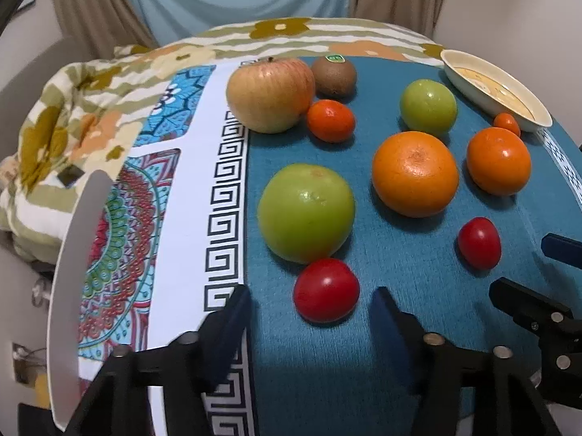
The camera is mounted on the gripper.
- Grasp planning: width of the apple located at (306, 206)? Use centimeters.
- approximately 4.9 cm
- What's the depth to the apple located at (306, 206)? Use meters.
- approximately 0.115 m
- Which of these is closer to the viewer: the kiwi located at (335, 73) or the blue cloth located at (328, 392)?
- the blue cloth
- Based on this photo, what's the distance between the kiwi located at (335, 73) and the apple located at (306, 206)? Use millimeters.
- approximately 171 mm
